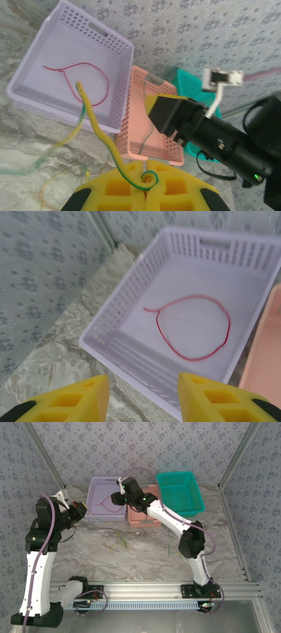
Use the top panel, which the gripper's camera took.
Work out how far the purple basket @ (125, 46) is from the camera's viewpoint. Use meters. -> 0.601m.
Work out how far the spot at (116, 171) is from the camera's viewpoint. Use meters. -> 0.078m.
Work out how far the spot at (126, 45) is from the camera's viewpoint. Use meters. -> 0.597m.
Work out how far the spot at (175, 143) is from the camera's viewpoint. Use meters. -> 0.580m.
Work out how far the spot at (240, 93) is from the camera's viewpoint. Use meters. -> 0.850m.
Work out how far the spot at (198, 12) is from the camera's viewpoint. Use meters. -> 0.524m.
